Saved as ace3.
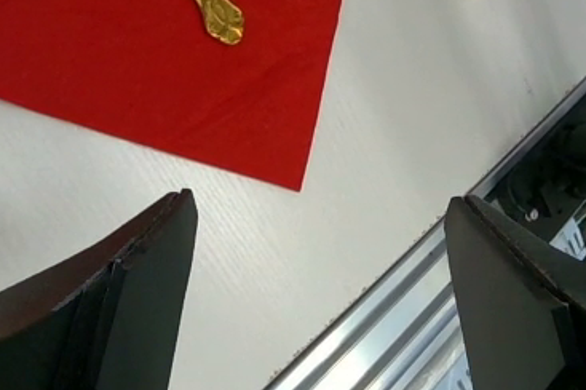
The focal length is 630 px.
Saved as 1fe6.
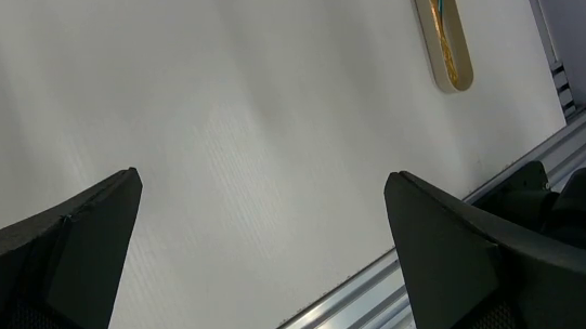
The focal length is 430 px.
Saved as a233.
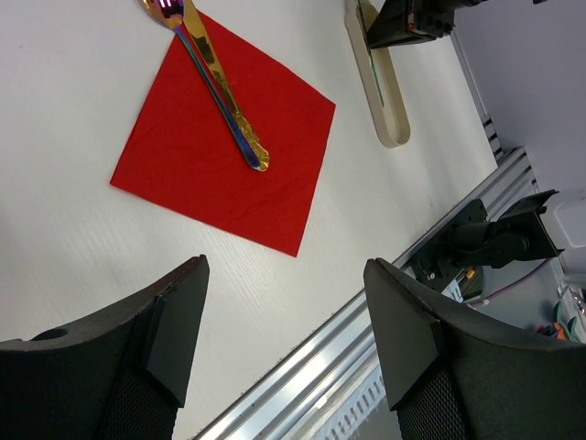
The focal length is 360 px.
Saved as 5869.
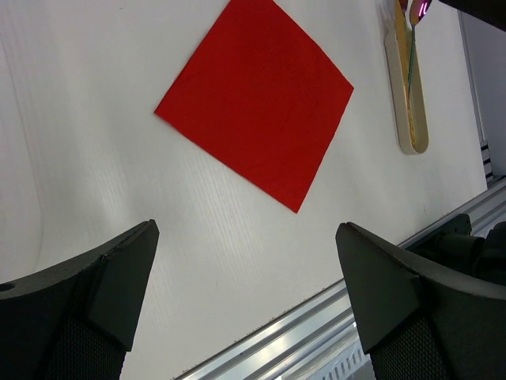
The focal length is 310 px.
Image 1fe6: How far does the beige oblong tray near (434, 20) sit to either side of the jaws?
right 19.7 cm
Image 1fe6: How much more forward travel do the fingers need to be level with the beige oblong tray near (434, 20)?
roughly 33.3 cm
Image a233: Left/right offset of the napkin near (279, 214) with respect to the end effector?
left 1.2 cm
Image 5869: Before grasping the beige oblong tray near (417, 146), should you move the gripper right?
yes
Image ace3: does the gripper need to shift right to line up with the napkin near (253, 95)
no
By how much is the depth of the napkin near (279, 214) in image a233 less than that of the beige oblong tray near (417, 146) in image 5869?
9.1 cm
